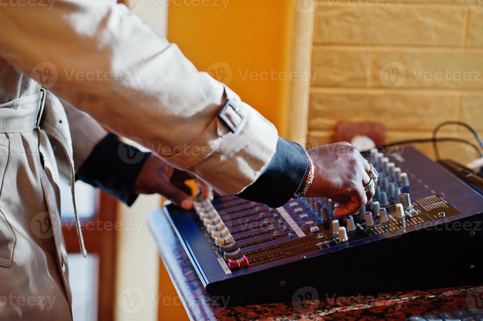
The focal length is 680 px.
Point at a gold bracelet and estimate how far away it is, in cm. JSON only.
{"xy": [308, 178], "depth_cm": 98.0}
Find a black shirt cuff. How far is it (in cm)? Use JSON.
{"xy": [113, 167], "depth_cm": 127.1}
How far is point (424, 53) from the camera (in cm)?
147.1
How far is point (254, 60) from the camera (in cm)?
149.9
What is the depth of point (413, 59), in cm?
147.4
